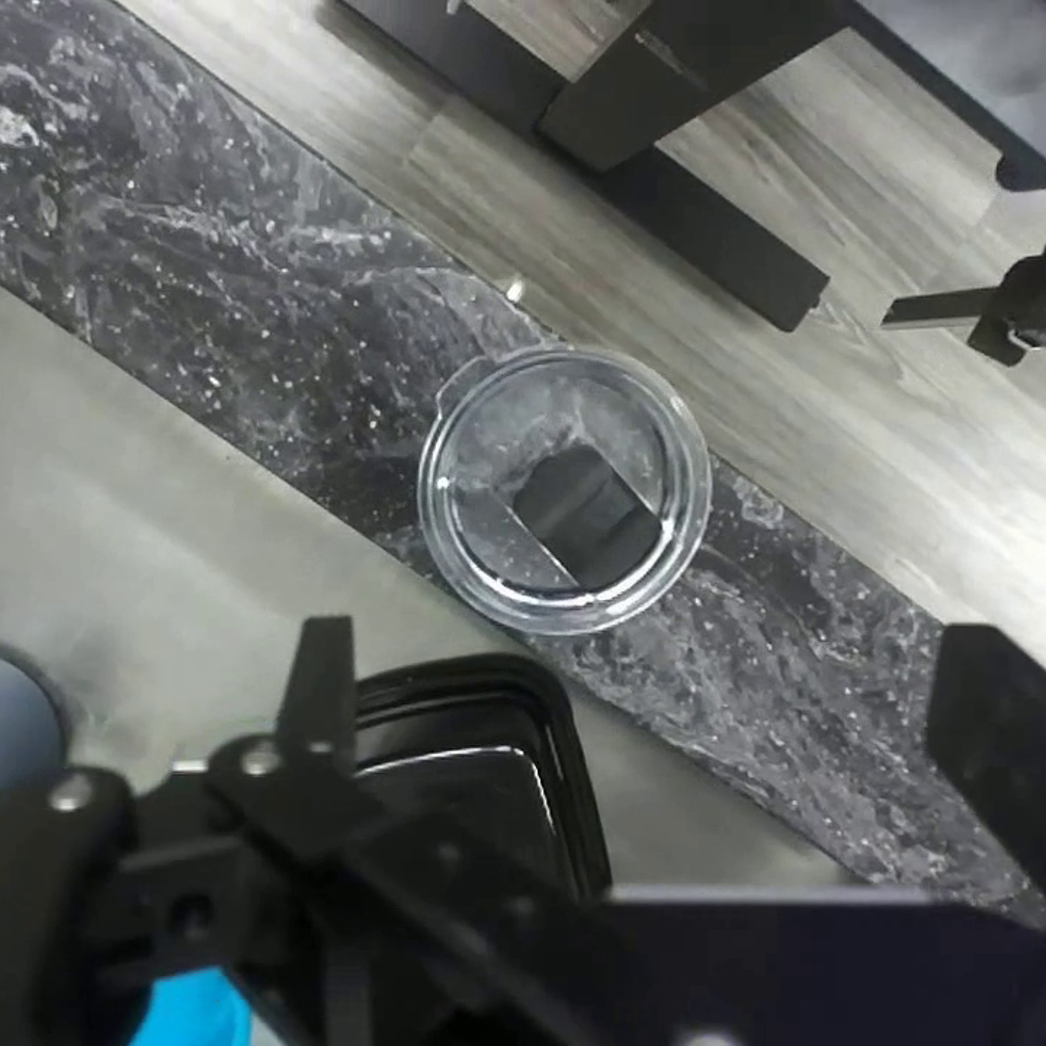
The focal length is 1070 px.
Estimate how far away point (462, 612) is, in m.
0.490
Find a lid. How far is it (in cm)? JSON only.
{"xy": [564, 462], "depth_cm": 32.4}
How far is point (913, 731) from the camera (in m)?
0.362
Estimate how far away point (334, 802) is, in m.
0.106
